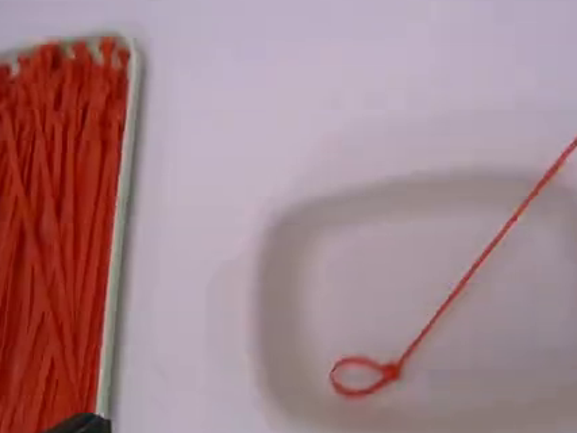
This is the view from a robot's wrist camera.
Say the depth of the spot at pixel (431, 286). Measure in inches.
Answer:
Estimated at 11.6 in.
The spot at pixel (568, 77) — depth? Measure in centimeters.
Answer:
Depth: 30.0 cm.
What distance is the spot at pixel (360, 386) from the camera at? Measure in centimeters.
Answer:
That's 29.4 cm.
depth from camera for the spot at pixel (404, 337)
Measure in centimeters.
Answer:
It's 29.2 cm away.
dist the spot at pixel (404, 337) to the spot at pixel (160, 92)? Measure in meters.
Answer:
Roughly 0.250 m.
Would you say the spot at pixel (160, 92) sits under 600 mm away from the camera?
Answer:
yes
